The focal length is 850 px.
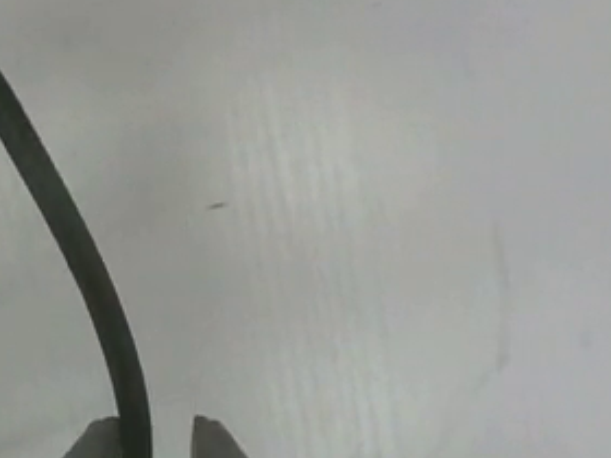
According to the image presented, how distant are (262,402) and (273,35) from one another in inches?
4.61

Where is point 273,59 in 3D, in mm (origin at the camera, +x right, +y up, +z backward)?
(-11, 51, -273)

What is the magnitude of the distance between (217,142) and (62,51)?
0.181 feet

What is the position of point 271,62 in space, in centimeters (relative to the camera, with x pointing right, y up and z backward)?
(-1.1, 5.1, -27.2)

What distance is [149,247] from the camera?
27.2 cm

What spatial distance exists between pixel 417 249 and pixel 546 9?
8.1 cm

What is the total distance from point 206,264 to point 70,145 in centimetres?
5.7

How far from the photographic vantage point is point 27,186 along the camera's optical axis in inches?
10.35

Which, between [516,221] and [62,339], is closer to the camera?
[62,339]

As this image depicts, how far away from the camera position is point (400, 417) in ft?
0.960

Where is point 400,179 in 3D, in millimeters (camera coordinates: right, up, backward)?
(29, 15, -284)

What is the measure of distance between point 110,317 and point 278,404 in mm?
64

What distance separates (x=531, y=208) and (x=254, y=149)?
9.1 centimetres

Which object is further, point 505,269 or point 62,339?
point 505,269

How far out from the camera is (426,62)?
0.281 m

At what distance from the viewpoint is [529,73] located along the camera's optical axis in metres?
0.287

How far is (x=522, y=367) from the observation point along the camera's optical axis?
298 millimetres

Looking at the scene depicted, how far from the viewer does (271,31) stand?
0.891ft

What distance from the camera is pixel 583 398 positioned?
30.3cm

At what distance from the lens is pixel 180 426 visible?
28.0cm
